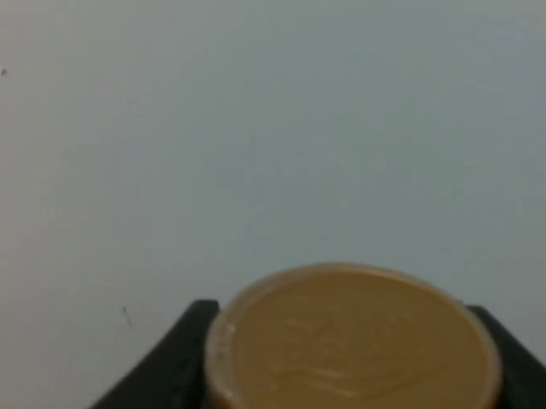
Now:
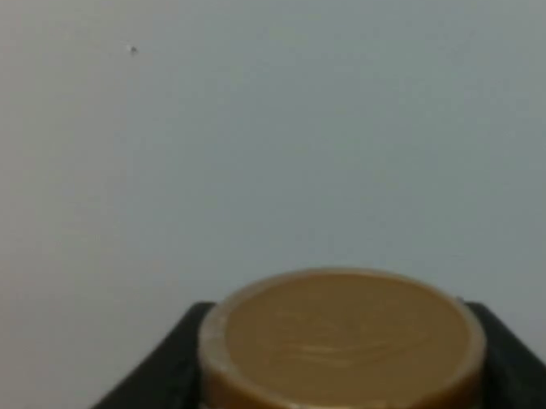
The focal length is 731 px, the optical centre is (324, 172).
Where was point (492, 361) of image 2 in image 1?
on the gripper
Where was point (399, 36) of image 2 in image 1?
[228, 43]
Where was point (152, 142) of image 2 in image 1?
[11, 151]
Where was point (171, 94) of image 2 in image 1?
[24, 107]
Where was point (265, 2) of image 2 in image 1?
[103, 21]
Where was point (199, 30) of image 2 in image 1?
[44, 49]
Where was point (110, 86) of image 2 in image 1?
out of view
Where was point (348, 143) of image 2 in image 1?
[194, 138]
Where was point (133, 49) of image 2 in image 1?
out of view
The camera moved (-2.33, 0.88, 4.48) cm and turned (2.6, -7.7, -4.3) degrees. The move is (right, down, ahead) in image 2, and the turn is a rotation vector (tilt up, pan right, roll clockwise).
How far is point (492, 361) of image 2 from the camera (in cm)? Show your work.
In image 1: it moves with the camera, so can't triangulate
Estimated depth ≈ 9.4 cm
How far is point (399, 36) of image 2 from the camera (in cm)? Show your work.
In image 1: (228, 43)
Lens distortion: small
Corrected for the turn = (228, 43) rotated by (-2.6, 7.7, 4.3) degrees = (336, 75)
Parallax in x = 336 - 399 = -63 px
Pixels from centre = 336 - 324 = 12 px
Depth = (focal length · move right - pixels from centre · move ahead) / parallax = (731 · (-2.33) - 12 · 4.48) / (-63) = (-1703.23 - 53.76) / (-63) = -1756.99 / (-63) = 27.9 cm
